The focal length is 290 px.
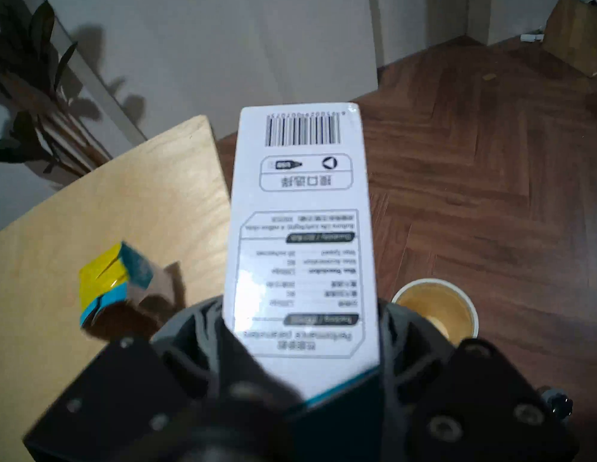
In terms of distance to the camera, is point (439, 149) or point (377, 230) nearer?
point (377, 230)

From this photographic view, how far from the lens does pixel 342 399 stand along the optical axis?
0.240ft

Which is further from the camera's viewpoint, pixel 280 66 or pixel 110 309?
pixel 280 66

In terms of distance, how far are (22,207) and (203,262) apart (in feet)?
6.51

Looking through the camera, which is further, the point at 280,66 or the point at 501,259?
the point at 280,66

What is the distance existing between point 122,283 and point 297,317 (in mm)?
159

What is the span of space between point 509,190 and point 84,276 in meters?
1.25

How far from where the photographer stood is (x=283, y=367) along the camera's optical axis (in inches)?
3.04

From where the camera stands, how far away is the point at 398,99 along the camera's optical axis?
1440 mm

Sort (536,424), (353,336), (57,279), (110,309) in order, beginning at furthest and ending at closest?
(57,279) > (110,309) > (353,336) > (536,424)

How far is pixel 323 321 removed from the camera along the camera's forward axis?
3.14 inches

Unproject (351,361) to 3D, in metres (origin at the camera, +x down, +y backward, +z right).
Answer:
(0.035, -0.076, 0.014)

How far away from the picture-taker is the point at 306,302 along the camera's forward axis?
0.08m

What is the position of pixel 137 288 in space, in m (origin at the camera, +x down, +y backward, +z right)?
(0.040, -0.196, -0.111)

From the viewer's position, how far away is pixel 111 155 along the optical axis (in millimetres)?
1320

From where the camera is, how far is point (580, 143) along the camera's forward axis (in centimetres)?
100.4

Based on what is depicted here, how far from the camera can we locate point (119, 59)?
1.18 m

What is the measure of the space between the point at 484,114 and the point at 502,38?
82.5 cm

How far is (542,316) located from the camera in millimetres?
766

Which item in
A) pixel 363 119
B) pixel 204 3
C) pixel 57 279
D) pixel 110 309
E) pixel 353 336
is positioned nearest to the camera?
pixel 353 336

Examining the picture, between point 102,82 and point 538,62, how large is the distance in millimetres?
2299

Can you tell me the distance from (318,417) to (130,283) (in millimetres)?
168

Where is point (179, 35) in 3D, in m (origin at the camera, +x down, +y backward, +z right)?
(-0.887, -1.190, -0.548)
